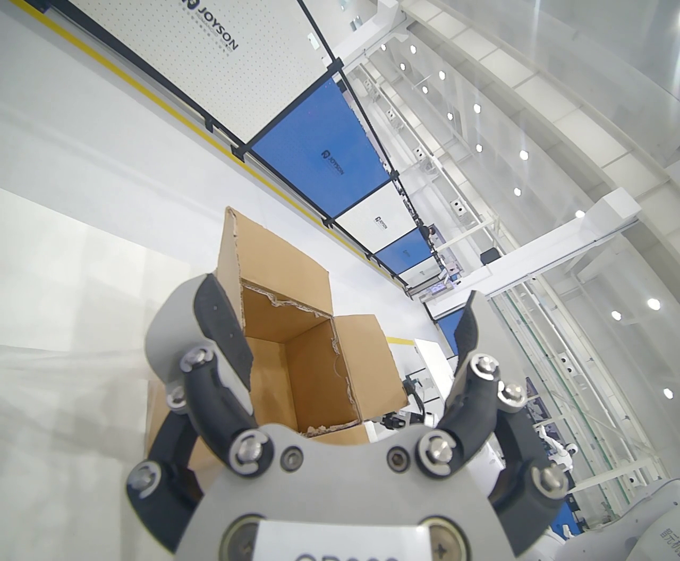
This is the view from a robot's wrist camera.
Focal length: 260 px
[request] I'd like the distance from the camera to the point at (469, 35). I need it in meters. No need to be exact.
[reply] 5.5
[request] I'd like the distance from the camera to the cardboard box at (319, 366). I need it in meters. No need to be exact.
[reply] 0.6
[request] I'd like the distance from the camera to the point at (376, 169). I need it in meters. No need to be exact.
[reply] 2.9
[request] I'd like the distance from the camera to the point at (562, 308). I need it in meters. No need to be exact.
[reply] 5.9
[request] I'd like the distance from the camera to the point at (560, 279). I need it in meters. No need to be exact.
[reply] 6.0
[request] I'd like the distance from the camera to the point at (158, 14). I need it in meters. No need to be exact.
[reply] 1.3
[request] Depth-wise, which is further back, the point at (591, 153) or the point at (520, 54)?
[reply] point at (520, 54)
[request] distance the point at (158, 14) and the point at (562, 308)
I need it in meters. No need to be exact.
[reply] 8.1
